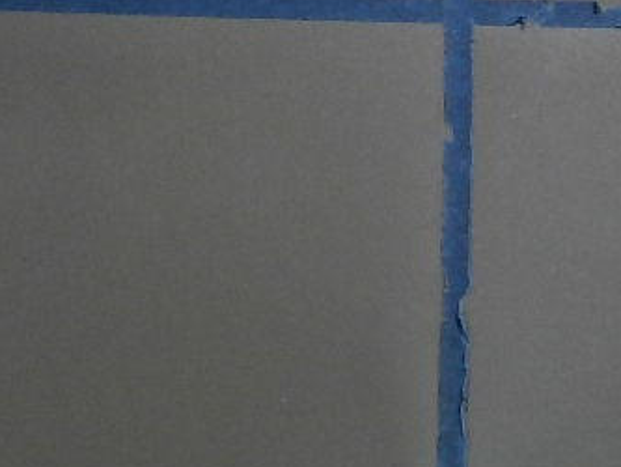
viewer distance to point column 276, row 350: 28 centimetres
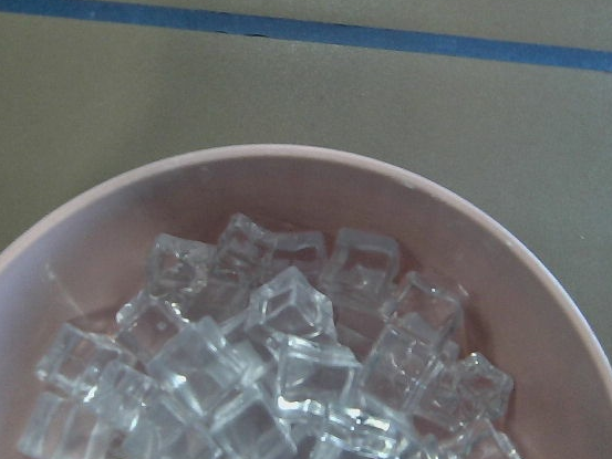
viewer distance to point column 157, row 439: 17 centimetres
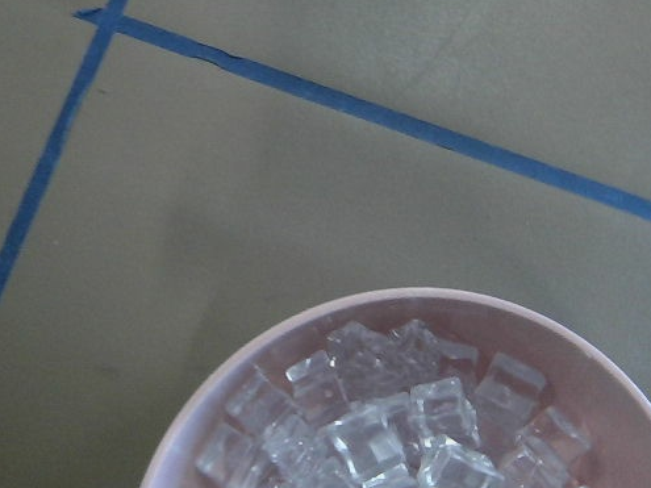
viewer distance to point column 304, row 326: 22 centimetres
